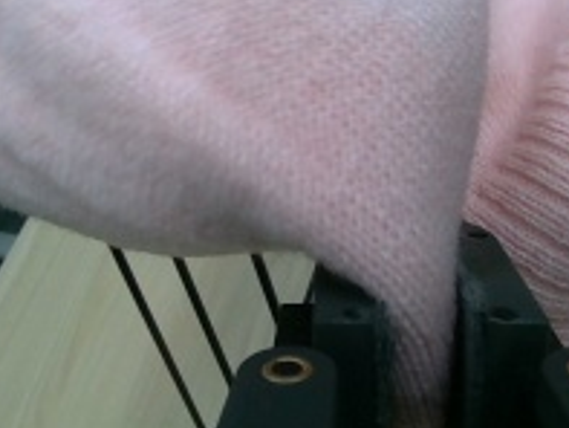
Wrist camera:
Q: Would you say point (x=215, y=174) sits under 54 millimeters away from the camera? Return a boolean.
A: False
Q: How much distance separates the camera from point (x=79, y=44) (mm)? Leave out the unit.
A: 88
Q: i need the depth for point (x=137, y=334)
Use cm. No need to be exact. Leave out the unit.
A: 38
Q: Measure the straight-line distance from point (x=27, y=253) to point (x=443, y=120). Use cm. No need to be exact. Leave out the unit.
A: 44
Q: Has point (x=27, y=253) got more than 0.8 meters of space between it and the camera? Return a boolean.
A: False
